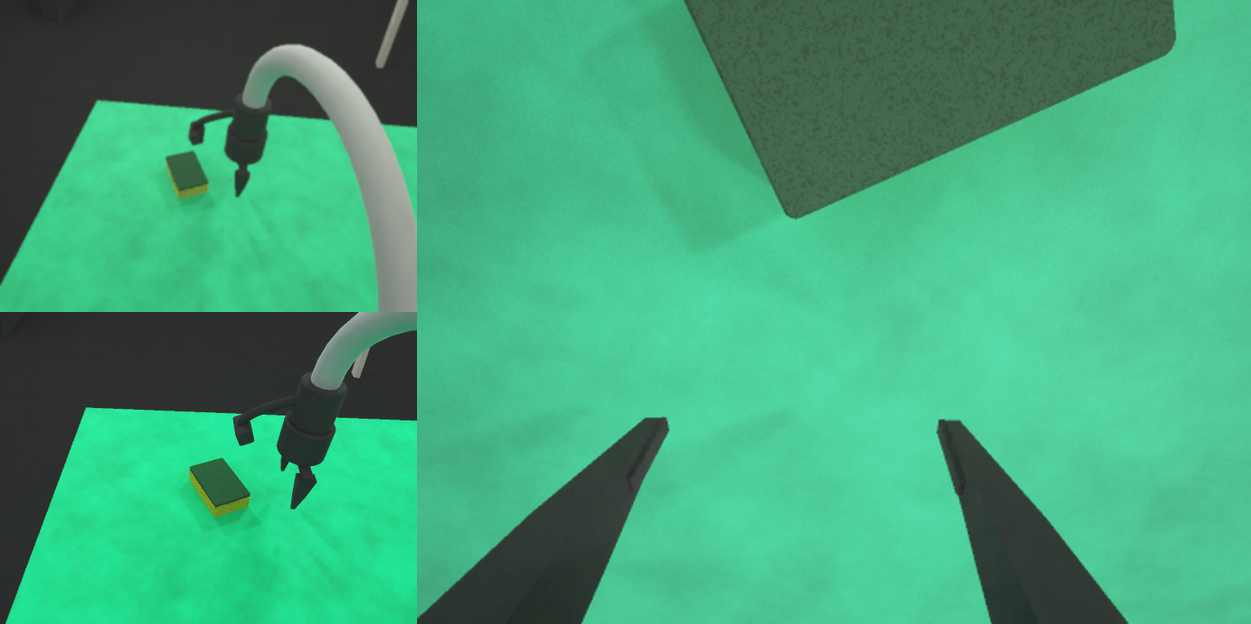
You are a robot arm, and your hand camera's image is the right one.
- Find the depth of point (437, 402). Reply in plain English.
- Seen from the camera, point (437, 402) lies at a depth of 173mm.
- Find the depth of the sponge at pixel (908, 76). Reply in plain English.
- Seen from the camera, the sponge at pixel (908, 76) lies at a depth of 99mm.
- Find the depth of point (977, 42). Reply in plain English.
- Seen from the camera, point (977, 42) lies at a depth of 96mm.
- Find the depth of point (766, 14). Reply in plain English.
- Seen from the camera, point (766, 14) lies at a depth of 94mm.
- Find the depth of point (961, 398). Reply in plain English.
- Seen from the camera, point (961, 398) lies at a depth of 175mm.
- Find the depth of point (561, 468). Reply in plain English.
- Seen from the camera, point (561, 468) lies at a depth of 188mm.
